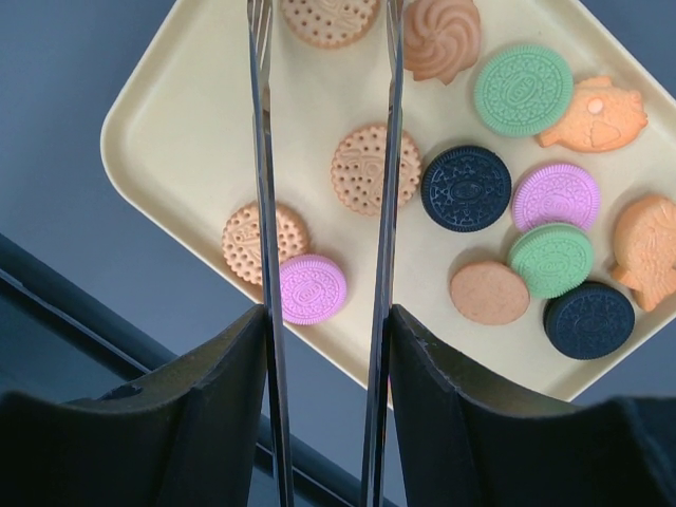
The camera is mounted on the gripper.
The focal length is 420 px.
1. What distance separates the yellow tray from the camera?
227 millimeters.
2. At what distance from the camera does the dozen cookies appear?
214 millimeters.
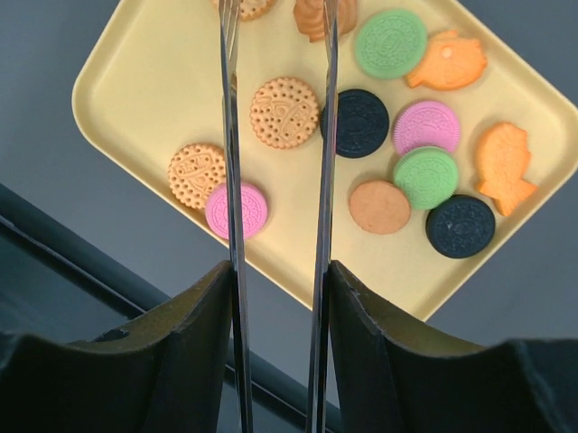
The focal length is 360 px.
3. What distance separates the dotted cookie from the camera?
240 millimeters.
